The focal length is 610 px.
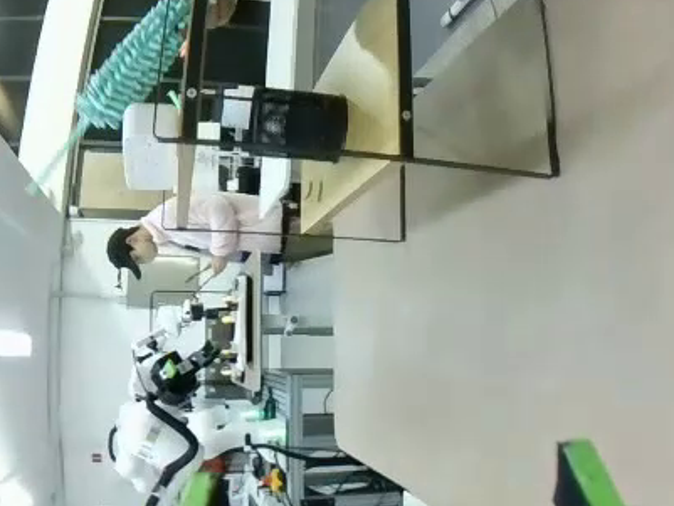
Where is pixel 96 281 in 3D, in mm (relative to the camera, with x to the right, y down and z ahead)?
(-2442, 269, 5804)

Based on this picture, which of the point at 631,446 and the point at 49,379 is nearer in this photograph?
the point at 631,446

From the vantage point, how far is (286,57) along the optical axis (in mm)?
2177

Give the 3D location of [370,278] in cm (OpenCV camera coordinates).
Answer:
(5.9, 4.4, 106.4)

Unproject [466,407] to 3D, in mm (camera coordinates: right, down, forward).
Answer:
(154, 185, 696)

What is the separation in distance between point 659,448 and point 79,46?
20.948 feet

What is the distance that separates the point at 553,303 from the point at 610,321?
86 mm

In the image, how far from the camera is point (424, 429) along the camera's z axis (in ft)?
2.670

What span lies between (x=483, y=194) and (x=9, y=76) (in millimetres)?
5975

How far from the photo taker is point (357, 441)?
1.101 metres

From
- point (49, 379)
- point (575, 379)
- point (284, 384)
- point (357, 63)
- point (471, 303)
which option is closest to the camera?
point (575, 379)

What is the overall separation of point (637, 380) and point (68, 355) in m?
5.988

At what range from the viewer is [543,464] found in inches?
20.98

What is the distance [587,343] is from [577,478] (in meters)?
0.408

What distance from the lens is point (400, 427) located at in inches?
35.29

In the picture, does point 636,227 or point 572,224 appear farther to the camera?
point 572,224

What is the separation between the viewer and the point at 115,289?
5.864 m

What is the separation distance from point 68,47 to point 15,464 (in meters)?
4.028

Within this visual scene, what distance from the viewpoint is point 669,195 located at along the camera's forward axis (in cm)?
39.6

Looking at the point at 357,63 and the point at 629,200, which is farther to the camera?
the point at 357,63

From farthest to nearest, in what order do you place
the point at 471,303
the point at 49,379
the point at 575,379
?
the point at 49,379, the point at 471,303, the point at 575,379

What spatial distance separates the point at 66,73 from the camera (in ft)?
18.258

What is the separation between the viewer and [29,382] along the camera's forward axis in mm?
4631
